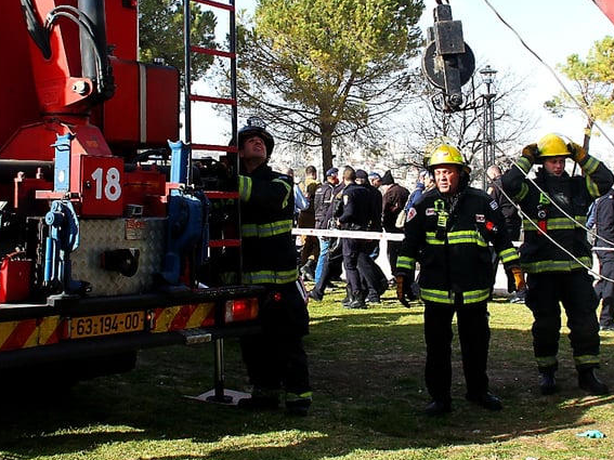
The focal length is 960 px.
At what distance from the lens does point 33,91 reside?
6.47 metres

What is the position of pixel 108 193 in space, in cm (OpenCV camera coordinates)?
(-111, -21, 541)

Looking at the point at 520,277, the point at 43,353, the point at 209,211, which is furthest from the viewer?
the point at 520,277

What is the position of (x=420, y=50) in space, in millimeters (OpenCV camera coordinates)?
(667, -1054, 5587)

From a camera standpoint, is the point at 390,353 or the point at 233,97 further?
the point at 390,353

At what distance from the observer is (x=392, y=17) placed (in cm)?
3633

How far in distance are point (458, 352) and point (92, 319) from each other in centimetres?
477

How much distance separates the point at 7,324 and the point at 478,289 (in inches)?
133

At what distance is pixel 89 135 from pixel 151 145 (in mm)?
859

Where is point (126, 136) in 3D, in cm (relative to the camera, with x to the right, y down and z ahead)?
(-121, -63, 645)

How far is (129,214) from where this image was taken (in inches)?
222

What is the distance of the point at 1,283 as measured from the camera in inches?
205

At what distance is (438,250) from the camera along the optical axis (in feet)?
23.0

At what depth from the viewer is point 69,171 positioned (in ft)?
17.3

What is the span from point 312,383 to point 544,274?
2041 mm

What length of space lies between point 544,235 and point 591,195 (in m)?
0.64

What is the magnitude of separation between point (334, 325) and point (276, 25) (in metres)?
27.3

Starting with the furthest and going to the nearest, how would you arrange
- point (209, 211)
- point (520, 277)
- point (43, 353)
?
1. point (520, 277)
2. point (209, 211)
3. point (43, 353)

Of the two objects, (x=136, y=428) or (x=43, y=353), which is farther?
(x=136, y=428)

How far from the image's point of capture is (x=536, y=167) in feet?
28.2

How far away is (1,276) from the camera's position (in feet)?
17.1

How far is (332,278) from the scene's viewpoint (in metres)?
15.7
